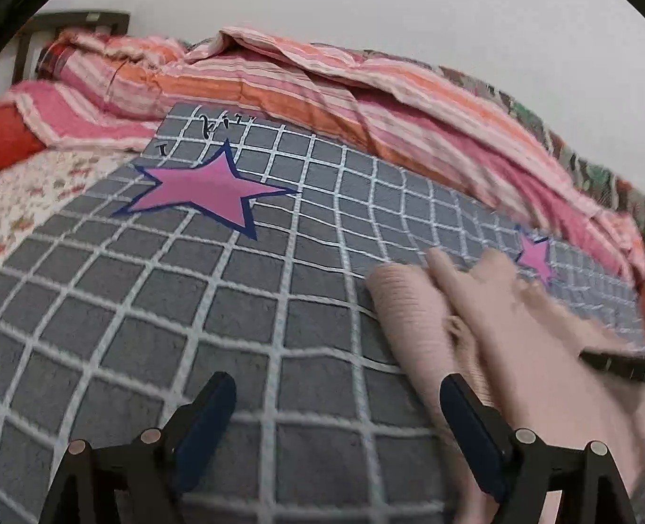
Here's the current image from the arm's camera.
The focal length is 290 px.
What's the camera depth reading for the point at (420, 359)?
Somewhere near 5.3 inches.
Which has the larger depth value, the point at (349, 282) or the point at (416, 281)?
Farther: the point at (349, 282)
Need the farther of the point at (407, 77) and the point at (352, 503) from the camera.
That's the point at (407, 77).
